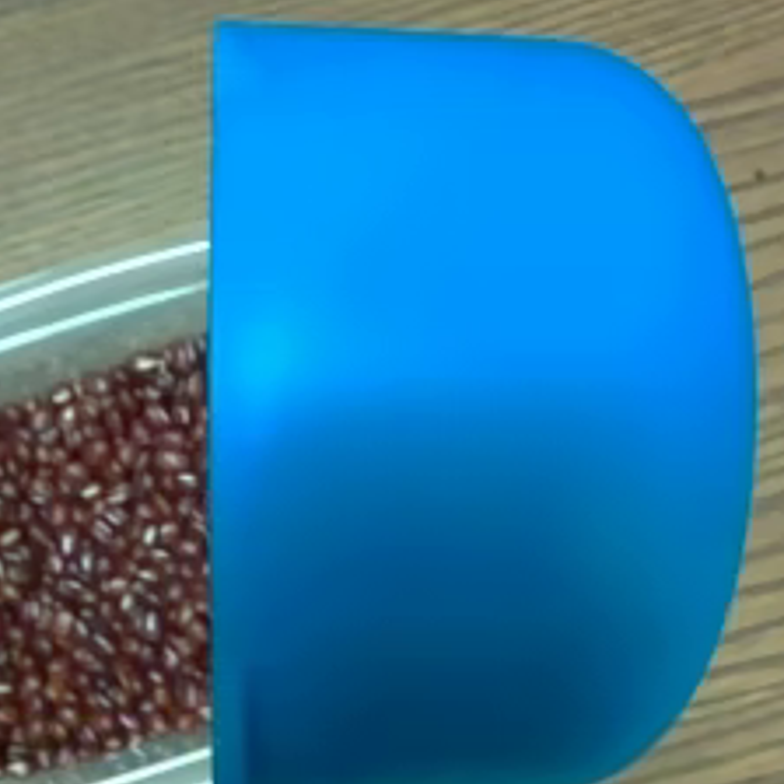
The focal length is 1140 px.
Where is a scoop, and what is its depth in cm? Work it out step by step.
Location: (481, 407)
Edge pixels: (211, 516), (747, 516)
Span in pixels = 747 - 211 = 536 px
Physical span ≈ 4.1 cm
Distance from the camera = focal length · physical span / span in pixels = 1140 · 4.1 / 536 = 8.7 cm
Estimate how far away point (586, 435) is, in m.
0.082
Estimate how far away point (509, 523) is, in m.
0.081
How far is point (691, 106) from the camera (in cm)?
32.3
